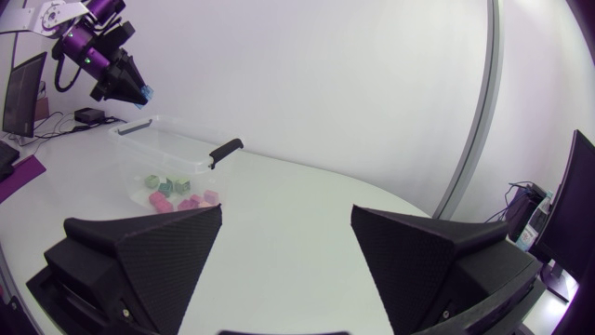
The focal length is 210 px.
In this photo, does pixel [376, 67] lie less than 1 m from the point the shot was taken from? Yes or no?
yes
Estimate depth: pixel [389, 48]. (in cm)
Along the camera's viewing axis, pixel [389, 48] is 63.5 cm out.
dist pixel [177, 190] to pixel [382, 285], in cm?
The distance from pixel [177, 190] to pixel [382, 285] is 35.9 cm.
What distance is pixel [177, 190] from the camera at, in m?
Pixel [177, 190] lies at roughly 0.337 m from the camera.
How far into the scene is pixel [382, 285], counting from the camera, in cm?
Relative to the camera, pixel [382, 285] sits at a depth of 6.8 cm.
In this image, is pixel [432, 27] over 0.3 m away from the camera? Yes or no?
yes
